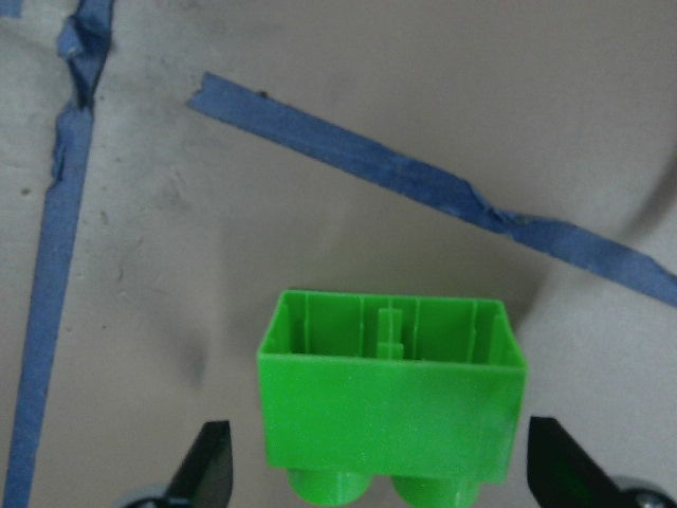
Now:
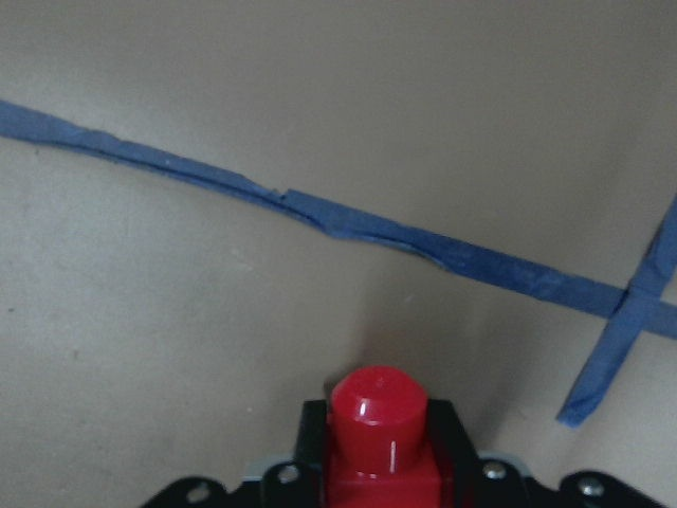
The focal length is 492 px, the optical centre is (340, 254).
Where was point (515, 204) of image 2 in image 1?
out of view
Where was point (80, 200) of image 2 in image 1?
out of view
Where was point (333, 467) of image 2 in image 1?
moved
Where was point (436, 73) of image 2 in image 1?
out of view
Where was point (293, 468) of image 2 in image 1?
on the gripper
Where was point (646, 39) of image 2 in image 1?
out of view
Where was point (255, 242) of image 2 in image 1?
out of view
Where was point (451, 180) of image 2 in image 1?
out of view
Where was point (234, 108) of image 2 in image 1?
out of view
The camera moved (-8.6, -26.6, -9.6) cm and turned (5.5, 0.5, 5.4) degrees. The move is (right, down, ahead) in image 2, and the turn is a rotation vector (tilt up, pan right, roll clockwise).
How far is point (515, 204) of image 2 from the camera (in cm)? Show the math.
Same point in image 1: out of view, so can't triangulate
Depth ≈ 13.6 cm
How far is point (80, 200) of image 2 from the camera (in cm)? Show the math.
Same point in image 1: out of view, so can't triangulate
Depth ≈ 14.2 cm
